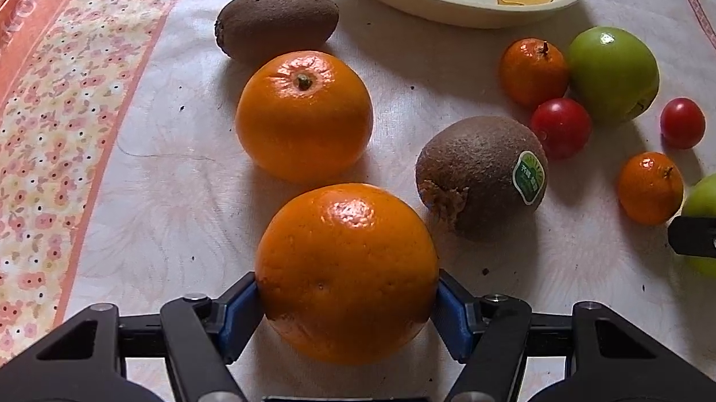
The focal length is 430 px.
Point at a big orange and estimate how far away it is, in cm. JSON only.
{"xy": [345, 265], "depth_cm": 11.6}
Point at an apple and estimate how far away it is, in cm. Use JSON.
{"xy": [612, 68], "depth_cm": 18.2}
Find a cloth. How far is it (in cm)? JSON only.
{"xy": [83, 145], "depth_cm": 20.2}
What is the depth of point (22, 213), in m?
0.182
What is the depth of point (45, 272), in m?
0.167
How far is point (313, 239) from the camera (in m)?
0.120
